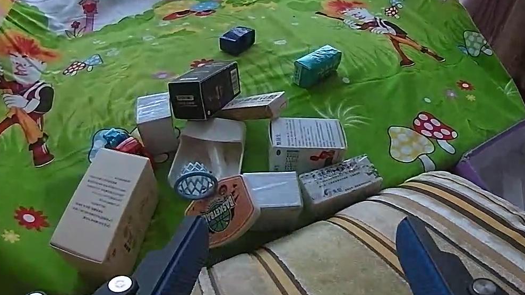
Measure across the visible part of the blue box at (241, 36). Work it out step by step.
True size: about 5.6 cm
Opposite edges: (221, 50), (254, 29)
Size in the image = sqrt((254 - 221)^2 + (50 - 29)^2) = 39 px
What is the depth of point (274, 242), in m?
0.244
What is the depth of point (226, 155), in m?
0.299
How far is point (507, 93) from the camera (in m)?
0.501
